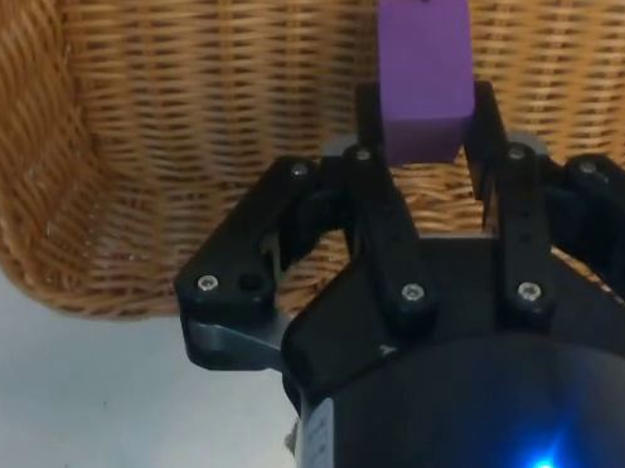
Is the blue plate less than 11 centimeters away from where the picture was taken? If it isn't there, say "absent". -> absent
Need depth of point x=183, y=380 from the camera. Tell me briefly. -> I'd estimate 43.1 centimeters.
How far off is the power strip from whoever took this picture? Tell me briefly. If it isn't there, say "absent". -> absent
